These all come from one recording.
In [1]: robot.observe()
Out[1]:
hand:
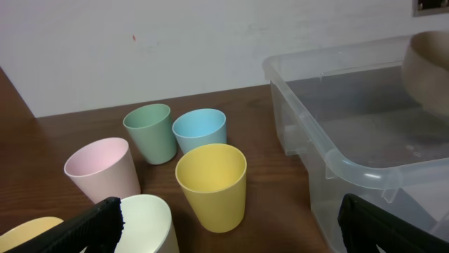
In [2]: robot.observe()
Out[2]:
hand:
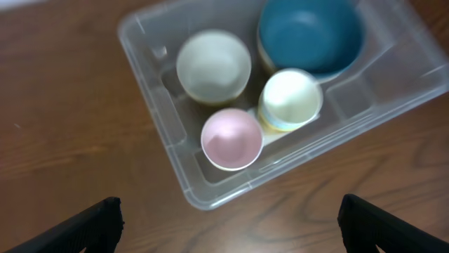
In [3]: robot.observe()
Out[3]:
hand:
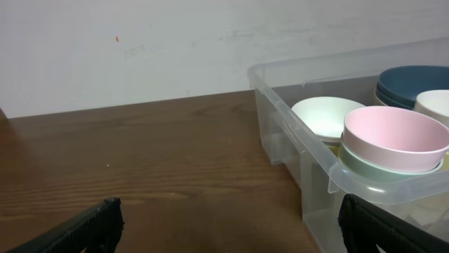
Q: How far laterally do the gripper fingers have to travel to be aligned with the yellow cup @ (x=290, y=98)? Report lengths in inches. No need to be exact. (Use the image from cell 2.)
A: Looks like 4in right.
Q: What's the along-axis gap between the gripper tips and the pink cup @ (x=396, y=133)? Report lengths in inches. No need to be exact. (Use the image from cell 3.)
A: The pink cup @ (x=396, y=133) is 4in ahead.
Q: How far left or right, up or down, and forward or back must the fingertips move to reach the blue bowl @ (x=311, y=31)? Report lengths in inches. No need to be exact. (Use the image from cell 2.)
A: Approximately 6in right, 2in up and 15in forward.
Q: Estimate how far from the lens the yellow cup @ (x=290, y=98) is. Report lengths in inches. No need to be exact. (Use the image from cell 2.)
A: Somewhere near 14in.
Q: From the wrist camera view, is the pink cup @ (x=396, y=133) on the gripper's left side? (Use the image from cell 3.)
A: nope
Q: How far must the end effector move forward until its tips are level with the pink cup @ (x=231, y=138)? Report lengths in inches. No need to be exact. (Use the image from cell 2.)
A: That'd be 8in.
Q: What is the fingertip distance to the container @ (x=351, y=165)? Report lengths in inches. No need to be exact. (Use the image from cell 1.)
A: About 4in.
